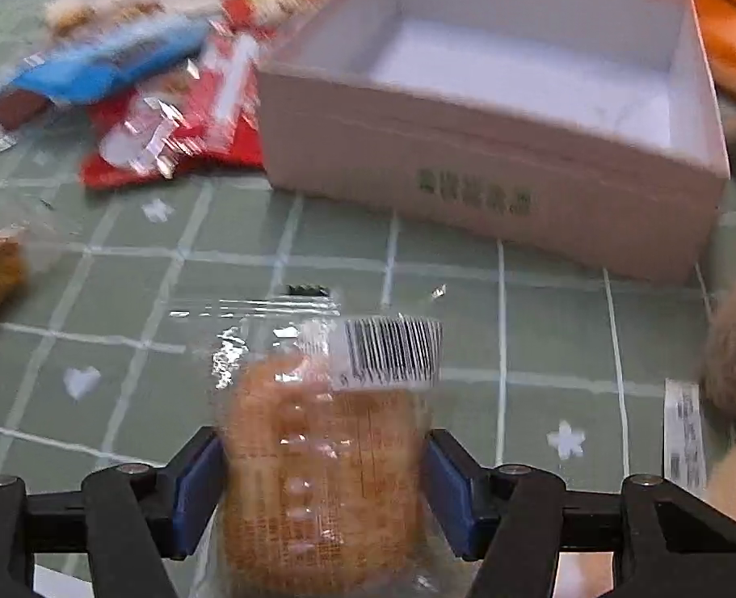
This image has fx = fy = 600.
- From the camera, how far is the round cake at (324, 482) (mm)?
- 118 millimeters.
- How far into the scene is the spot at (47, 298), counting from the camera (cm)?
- 25.4 centimeters.
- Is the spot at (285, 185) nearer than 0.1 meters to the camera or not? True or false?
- False.
